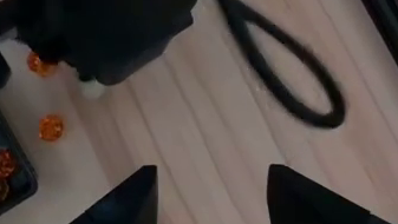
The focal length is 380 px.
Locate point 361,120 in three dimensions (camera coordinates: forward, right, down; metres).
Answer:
(0.349, 0.143, 0.008)

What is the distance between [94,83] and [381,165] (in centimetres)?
25.9

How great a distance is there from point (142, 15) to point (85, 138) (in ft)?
0.558

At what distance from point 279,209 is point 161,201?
0.238m

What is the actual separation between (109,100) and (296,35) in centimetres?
17.9

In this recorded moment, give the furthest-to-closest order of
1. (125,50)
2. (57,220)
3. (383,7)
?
(383,7) → (57,220) → (125,50)

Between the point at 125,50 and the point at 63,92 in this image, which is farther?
the point at 63,92

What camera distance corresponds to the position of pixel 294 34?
0.355 meters

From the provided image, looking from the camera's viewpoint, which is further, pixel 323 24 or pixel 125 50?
pixel 323 24

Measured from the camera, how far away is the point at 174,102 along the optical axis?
336 millimetres

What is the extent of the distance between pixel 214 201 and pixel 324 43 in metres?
0.175

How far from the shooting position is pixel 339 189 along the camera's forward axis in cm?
33.8

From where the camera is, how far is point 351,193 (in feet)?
1.112

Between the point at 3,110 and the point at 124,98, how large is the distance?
4.18 inches

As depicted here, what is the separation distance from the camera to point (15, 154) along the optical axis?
0.303m

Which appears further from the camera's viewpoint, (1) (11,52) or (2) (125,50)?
(1) (11,52)

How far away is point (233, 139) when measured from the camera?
0.336 meters

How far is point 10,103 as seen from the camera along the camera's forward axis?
0.324 meters

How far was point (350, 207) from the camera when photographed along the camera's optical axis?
0.078 m

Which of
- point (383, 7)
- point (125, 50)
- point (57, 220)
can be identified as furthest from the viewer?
point (383, 7)

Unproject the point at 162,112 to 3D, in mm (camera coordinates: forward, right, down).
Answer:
(334, -33, 1)

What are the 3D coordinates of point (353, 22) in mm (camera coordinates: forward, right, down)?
(362, 141, -83)

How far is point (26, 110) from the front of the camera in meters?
0.324
